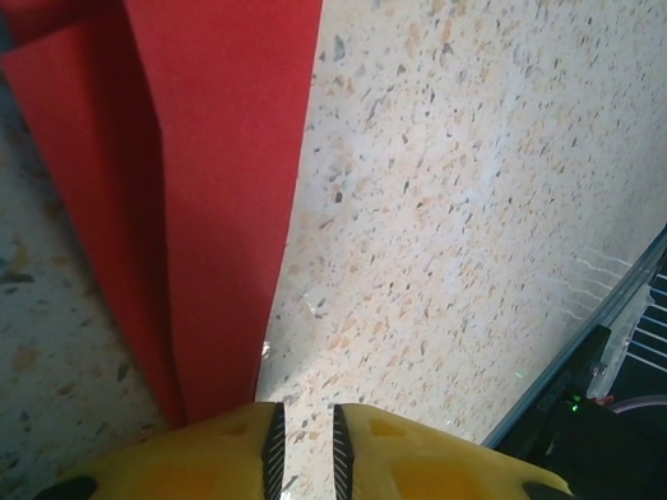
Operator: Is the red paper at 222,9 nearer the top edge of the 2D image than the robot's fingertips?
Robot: Yes.
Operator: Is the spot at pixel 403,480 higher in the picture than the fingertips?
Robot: No.
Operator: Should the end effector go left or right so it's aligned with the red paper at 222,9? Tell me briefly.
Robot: From the hand's current position, the red paper at 222,9 is to the left.
